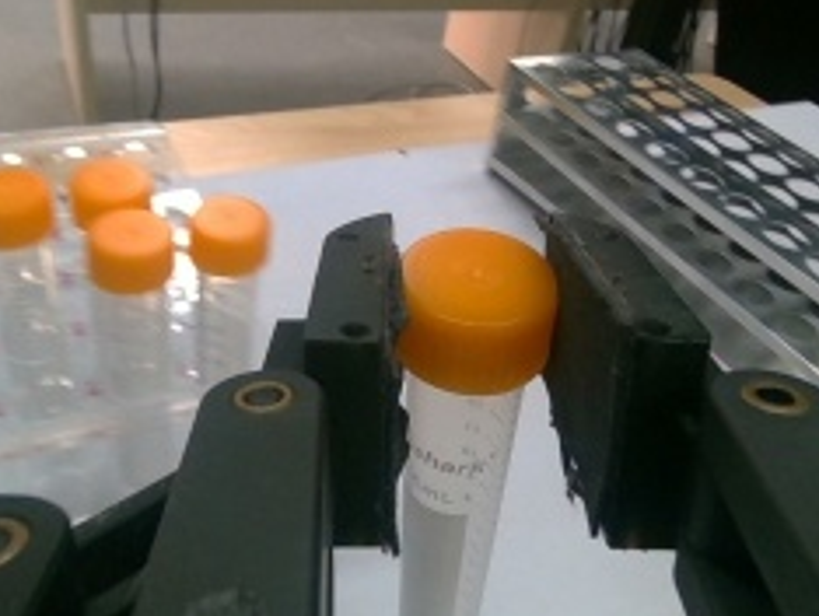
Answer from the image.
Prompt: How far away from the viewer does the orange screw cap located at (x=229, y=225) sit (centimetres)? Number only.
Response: 18.6

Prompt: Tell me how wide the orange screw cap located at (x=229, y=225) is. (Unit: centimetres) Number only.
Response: 1.8

